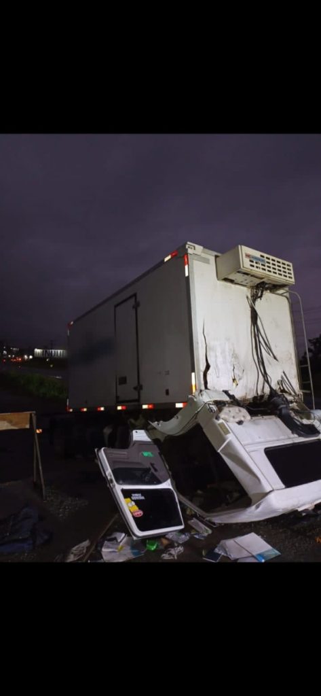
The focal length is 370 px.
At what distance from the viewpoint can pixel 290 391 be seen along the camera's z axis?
5.29 m

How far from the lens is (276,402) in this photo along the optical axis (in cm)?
435

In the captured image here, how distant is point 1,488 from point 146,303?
11.6ft

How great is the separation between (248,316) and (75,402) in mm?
4571

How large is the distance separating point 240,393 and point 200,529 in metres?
1.69

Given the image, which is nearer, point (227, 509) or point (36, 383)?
point (227, 509)

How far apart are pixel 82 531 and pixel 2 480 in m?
3.21

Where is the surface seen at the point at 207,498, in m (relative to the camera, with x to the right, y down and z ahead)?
(0.56, 1.79, 4.41)

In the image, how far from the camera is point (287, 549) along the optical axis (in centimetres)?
321

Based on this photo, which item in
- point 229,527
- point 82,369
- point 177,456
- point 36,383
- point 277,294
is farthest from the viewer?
point 36,383

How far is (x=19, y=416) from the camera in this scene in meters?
5.18

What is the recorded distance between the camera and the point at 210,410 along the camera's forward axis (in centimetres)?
370

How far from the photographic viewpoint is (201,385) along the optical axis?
4285 mm

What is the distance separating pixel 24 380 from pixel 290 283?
26.7 meters

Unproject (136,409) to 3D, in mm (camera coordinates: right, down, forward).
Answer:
(-377, 947, 5723)

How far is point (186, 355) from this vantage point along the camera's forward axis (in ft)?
14.5

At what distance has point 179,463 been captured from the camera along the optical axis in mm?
4512

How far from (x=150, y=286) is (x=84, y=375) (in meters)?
3.13

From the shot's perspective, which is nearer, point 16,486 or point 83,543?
point 83,543

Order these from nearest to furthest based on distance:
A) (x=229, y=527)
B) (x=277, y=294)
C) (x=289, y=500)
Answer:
(x=289, y=500) → (x=229, y=527) → (x=277, y=294)

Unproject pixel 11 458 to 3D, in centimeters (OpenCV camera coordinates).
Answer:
(-346, 257, 863)

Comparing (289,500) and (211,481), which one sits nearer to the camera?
(289,500)

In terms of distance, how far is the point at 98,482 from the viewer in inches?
236
